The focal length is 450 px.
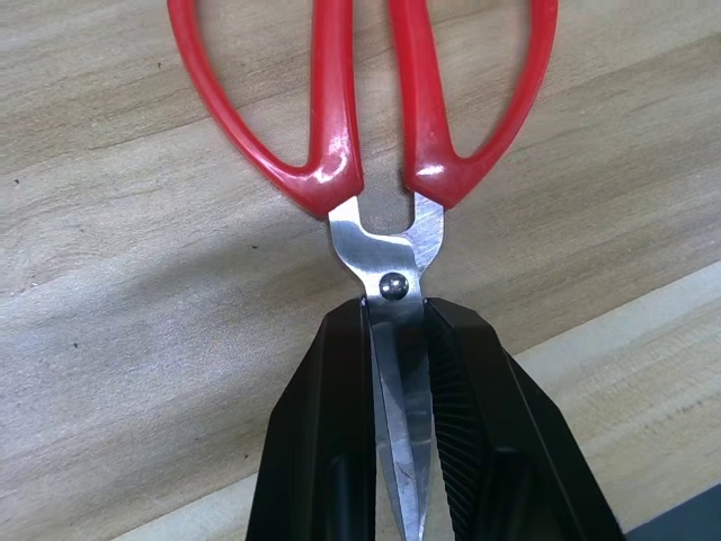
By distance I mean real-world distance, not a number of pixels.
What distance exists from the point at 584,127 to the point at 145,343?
0.123 metres

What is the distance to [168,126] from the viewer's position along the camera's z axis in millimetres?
102

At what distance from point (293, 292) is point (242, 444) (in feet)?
0.127

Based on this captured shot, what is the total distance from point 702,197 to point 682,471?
78 millimetres

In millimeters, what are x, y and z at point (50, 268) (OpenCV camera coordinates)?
(-70, -1, 99)

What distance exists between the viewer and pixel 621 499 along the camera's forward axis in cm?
12.0

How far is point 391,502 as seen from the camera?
10.2cm

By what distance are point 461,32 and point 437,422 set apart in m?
0.094

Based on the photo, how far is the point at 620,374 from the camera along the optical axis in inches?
4.75

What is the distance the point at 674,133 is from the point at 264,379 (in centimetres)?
12.9

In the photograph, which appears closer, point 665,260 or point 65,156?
point 65,156

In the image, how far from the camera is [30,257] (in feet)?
0.323

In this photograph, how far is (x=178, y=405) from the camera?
10.4cm

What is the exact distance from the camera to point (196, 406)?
105mm

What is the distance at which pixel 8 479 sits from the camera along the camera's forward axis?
0.326 ft

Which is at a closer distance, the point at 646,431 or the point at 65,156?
the point at 65,156

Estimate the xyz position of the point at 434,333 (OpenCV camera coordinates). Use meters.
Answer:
(0.015, 0.013, 0.091)

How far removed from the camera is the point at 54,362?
0.327 ft

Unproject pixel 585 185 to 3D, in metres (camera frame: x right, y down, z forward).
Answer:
(0.060, -0.023, 0.117)

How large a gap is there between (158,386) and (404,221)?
0.070 m

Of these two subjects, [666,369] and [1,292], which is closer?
[1,292]
